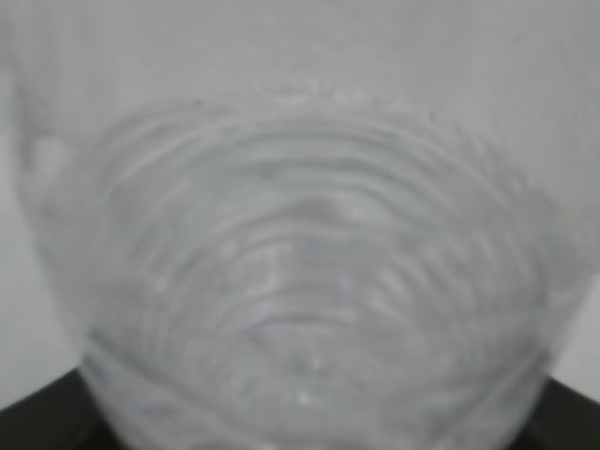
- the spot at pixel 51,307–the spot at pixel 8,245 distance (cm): 8.9
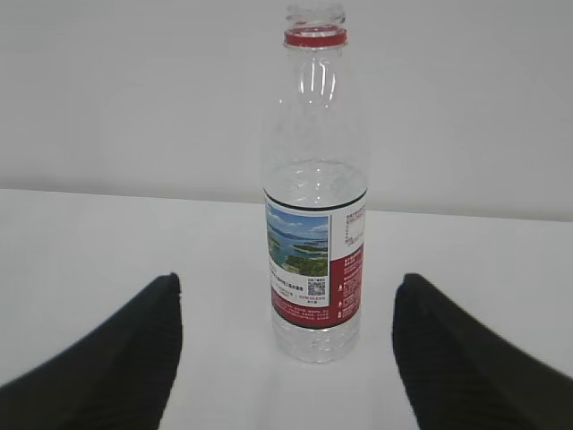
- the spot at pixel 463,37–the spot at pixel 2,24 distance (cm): 45.6
